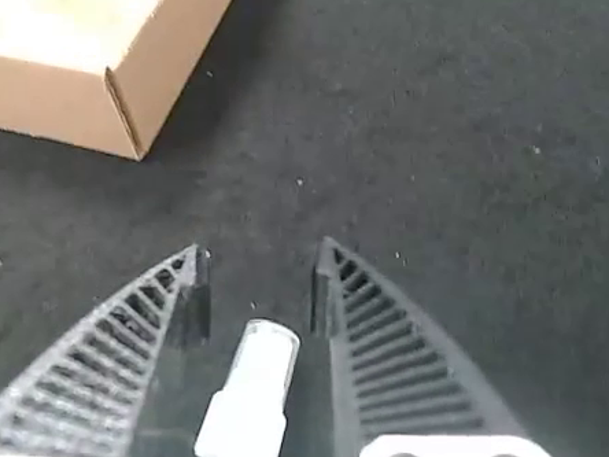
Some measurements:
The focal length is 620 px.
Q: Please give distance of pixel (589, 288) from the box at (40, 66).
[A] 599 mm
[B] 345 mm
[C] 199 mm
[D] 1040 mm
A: C
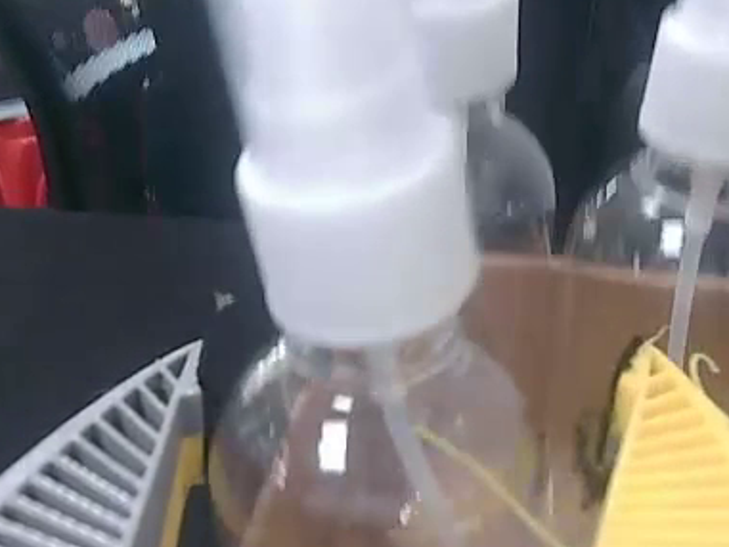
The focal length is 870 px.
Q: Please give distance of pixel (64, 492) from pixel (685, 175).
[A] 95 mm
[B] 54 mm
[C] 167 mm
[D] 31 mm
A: A
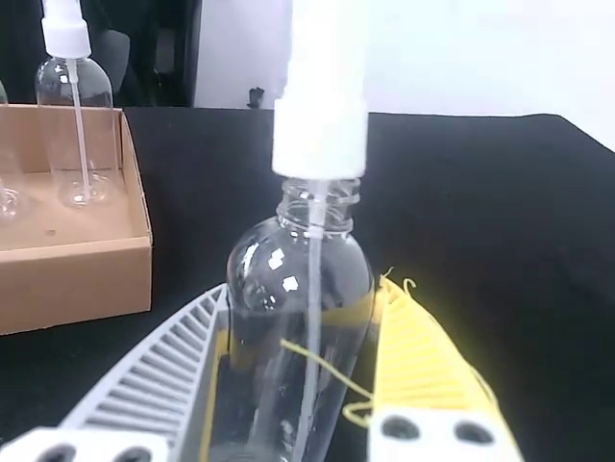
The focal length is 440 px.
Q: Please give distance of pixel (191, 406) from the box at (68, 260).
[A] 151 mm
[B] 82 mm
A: A
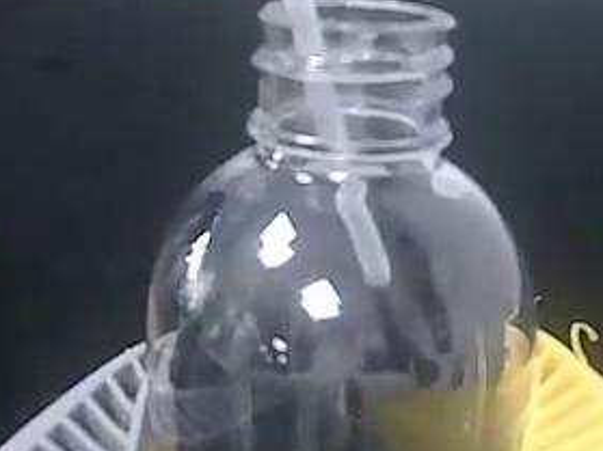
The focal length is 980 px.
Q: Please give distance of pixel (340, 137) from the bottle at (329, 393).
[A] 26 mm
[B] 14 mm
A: A
